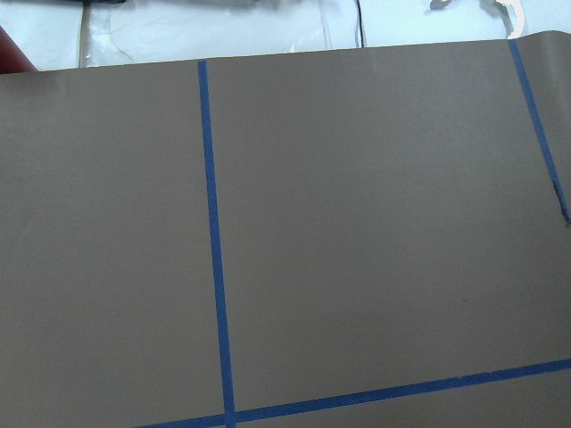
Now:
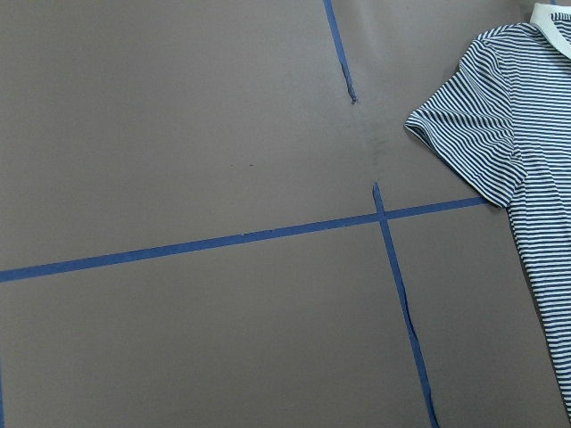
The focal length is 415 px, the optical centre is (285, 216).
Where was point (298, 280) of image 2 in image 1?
out of view
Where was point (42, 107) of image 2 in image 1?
[269, 242]
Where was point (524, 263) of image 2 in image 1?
out of view
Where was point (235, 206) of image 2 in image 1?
[452, 345]
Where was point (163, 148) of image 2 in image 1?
[379, 282]
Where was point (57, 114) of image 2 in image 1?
[282, 249]
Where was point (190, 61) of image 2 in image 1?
[400, 187]
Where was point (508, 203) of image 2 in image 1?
out of view
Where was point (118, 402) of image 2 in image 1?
out of view
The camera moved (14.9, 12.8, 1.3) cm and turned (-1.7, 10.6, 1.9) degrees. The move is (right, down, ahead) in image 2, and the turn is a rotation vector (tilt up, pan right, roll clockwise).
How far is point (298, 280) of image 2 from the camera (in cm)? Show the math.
In image 1: out of view, so can't triangulate
Estimated depth ≈ 44.5 cm
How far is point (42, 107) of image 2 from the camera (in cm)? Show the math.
In image 1: (269, 242)
Lens distortion: small
With the camera's turn undone = (269, 242) rotated by (1.7, -10.6, -1.9) degrees = (191, 232)
Parallax in x = 191 − 42 = 149 px
Pixels from centre = 191 − 285 = -94 px
Depth = (focal length × move right − pixels from centre × move ahead) ÷ parallax = (415 × 14.9 − (-94) × 1.3) ÷ 149 = (6183.5 − (-122.2)) ÷ 149 = 6305.7 ÷ 149 = 42.3 cm
